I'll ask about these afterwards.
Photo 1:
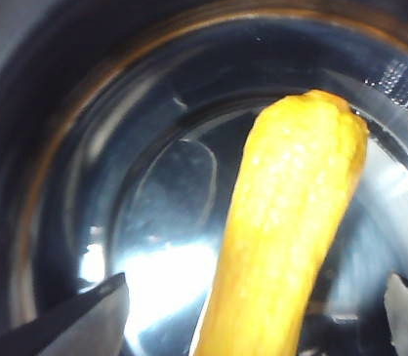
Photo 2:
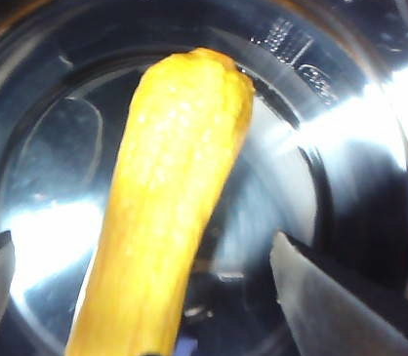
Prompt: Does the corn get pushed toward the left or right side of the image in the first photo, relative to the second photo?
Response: Right

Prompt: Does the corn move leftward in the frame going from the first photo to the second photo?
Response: Yes

